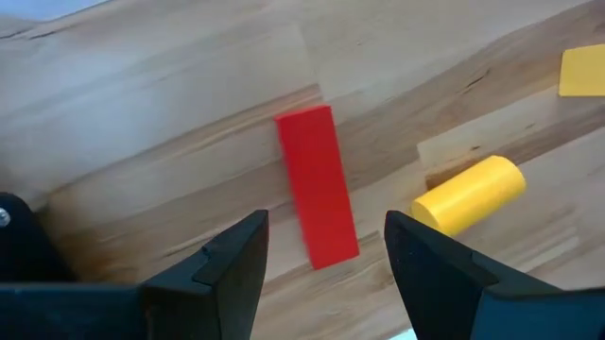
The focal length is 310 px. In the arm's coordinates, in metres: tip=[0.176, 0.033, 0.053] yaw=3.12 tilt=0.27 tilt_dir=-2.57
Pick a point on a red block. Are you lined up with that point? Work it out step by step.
Red block: pixel (305, 127)
Where the gripper would land: (297, 184)
Error right in the image ≈ 0.005 m
Error up in the image ≈ 0.032 m
Image right, in the arm's axes = (cos(yaw), sin(yaw)) = (cos(3.12), sin(3.12)) = (-1.000, 0.022)
Image up, in the arm's axes = (-sin(yaw), cos(yaw)) = (-0.022, -1.000)
Move = error right * image right + error up * image up = 0.005 * (-1.000, 0.022) + 0.032 * (-0.022, -1.000) = (-0.006, -0.032) m
New position = tip + move = (0.176, 0.033) + (-0.006, -0.032) = (0.170, 0.001) m
Length of the move = sqrt((-0.006)^2 + (-0.032)^2) = 0.033 m
Lined up (within 0.02 m)? 0.033 >= 0.02, so no
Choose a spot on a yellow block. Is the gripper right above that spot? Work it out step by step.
Yellow block: pixel (460, 202)
Where the gripper would land: (297, 184)
Error right in the image ≈ 0.093 m
Error up in the image ≈ -0.011 m
Image right, in the arm's axes = (cos(yaw), sin(yaw)) = (cos(3.12), sin(3.12)) = (-1.000, 0.022)
Image up, in the arm's axes = (-sin(yaw), cos(yaw)) = (-0.022, -1.000)
Move = error right * image right + error up * image up = 0.093 * (-1.000, 0.022) + (-0.011) * (-0.022, -1.000) = (-0.093, 0.013) m
New position = tip + move = (0.176, 0.033) + (-0.093, 0.013) = (0.083, 0.046) m
Length of the move = sqrt((-0.093)^2 + 0.013^2) = 0.094 m
Lined up (within 0.02 m)? 0.094 >= 0.02, so no
